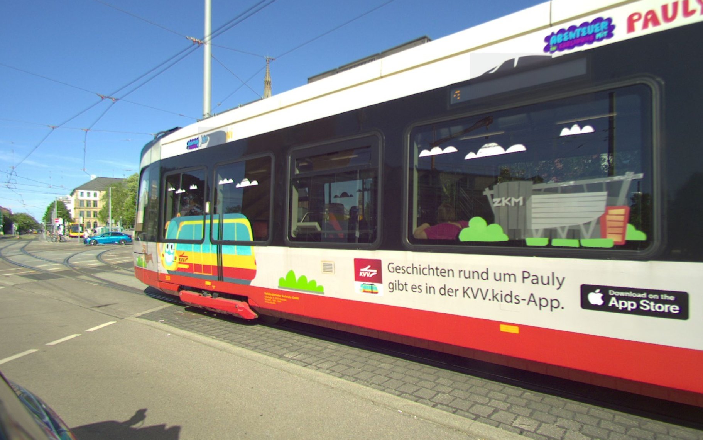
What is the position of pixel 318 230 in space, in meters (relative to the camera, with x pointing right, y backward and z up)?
(-0.41, -4.70, -0.13)

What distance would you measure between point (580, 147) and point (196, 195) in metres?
6.02

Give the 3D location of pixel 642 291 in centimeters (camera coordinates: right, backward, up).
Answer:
(202, -269, -48)

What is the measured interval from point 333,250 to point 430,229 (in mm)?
1239

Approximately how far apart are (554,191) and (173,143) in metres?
6.35

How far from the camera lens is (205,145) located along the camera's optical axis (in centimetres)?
631

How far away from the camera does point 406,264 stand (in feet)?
12.5

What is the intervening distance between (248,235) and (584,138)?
14.4ft

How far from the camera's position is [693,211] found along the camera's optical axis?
2.53 metres

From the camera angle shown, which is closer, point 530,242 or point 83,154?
point 530,242

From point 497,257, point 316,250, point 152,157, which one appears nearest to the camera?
point 497,257

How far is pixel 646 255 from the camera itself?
8.61ft

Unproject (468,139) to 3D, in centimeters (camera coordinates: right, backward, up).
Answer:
(106, -350, 70)

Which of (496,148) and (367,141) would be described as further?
(367,141)

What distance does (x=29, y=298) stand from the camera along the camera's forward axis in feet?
28.2

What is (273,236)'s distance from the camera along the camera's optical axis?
5.11 metres

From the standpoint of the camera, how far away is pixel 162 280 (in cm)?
712

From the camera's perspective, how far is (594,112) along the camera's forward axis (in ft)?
14.5

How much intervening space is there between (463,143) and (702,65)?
1641 millimetres

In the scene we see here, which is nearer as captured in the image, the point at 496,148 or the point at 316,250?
the point at 496,148

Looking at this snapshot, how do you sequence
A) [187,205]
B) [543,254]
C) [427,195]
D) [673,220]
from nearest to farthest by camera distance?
[673,220] → [543,254] → [427,195] → [187,205]

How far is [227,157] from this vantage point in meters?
5.69

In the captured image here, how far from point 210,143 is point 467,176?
14.4 feet
